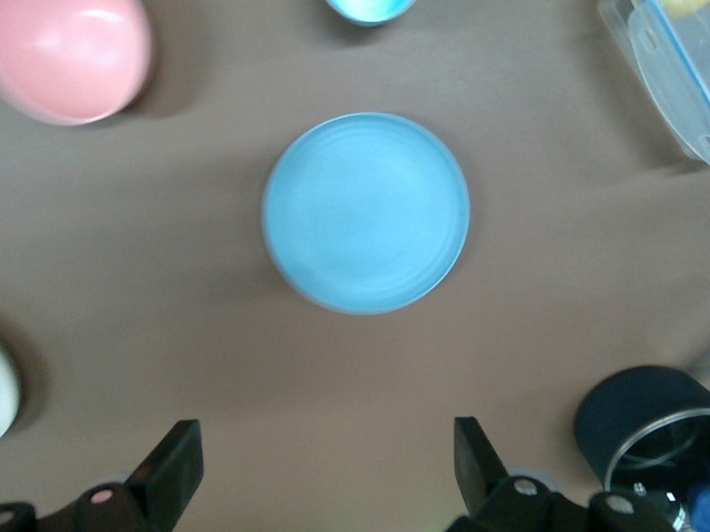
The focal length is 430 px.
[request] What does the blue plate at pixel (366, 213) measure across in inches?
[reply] About 8.3 inches
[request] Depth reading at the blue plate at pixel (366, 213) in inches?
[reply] About 17.5 inches
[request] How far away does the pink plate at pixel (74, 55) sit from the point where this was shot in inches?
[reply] About 15.3 inches
